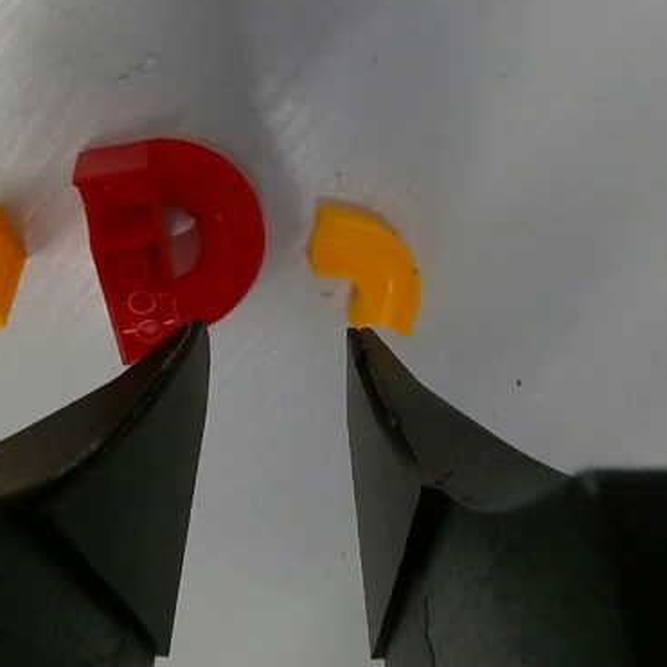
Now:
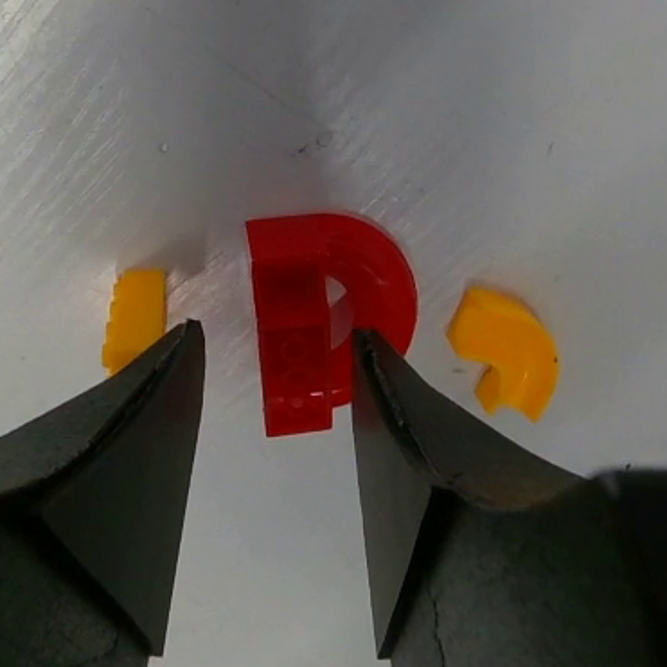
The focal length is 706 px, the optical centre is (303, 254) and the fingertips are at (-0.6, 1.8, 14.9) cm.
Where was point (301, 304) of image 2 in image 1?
[139, 229]
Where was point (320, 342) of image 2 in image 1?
[164, 265]
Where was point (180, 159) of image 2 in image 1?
[3, 92]
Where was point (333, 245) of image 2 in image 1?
[172, 170]
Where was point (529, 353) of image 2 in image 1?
[389, 268]
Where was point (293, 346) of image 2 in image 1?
[132, 269]
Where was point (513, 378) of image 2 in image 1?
[378, 296]
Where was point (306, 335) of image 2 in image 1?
[145, 258]
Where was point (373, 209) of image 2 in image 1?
[208, 132]
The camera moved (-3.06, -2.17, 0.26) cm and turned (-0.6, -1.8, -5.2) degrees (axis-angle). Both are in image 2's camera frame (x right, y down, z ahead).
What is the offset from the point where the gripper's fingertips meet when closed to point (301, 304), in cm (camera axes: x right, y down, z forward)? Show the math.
In image 1: (139, 229)
Lens distortion: small
With the camera's turn undone = (139, 229) rotated by (0.6, 1.8, 5.2) degrees = (165, 208)
Disparity in x = 165 - 301 = -136 px
Pixels from centre = 165 - 303 = -138 px
Depth = (focal length * move right - pixels from centre * move ahead) / disparity = (706 * (-3.06) - (-138) * 0.26) / (-136) = (-2160.36 - (-35.88)) / (-136) = -2124.48 / (-136) = 15.6 cm
Right of the camera = (x - centre x) * depth / focal length = (301 - 303) * 15.6 / 706 = 0.0 cm
Down from the camera = (y - centre y) * depth / focal length = (304 - 254) * 15.6 / 706 = 1.1 cm
From the fingertips = (right, down, depth) - fingertips = (0.0, 1.1, 15.6) - (-0.6, 1.8, 14.9) = (0.6, -0.7, 0.7) cm
Between the fingers? maybe
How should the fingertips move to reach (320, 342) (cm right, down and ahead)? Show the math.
In image 1: (164, 265)
Lens distortion: small
With the camera's turn undone = (164, 265) rotated by (0.6, 1.8, 5.2) degrees = (187, 246)
Disparity in x = 187 - 320 = -133 px
Pixels from centre = 187 - 303 = -116 px
Depth = (focal length * move right - pixels from centre * move ahead) / disparity = (706 * (-3.06) - (-116) * 0.26) / (-133) = (-2160.36 - (-30.16)) / (-133) = -2130.2 / (-133) = 16.0 cm
Right of the camera = (x - centre x) * depth / focal length = (320 - 303) * 16.0 / 706 = 0.4 cm
Down from the camera = (y - centre y) * depth / focal length = (342 - 254) * 16.0 / 706 = 2.0 cm
From the fingertips = (right, down, depth) - fingertips = (0.4, 2.0, 16.0) - (-0.6, 1.8, 14.9) = (1.0, 0.2, 1.1) cm
Between the fingers? maybe
